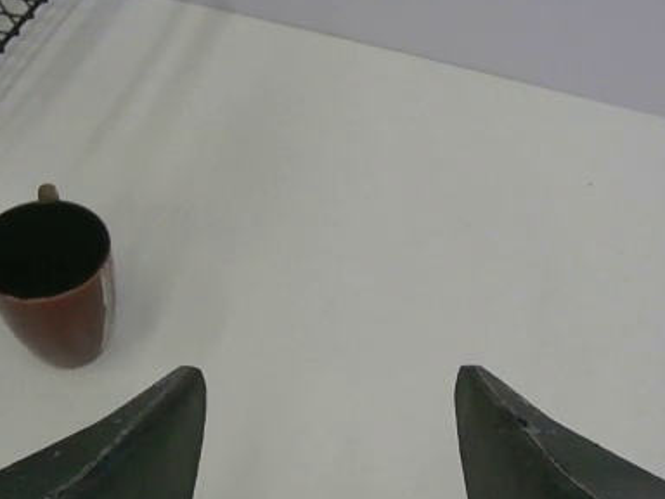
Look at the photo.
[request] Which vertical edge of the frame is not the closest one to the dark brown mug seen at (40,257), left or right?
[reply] right
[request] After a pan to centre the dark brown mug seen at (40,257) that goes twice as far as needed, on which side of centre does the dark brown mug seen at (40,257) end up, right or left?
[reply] right
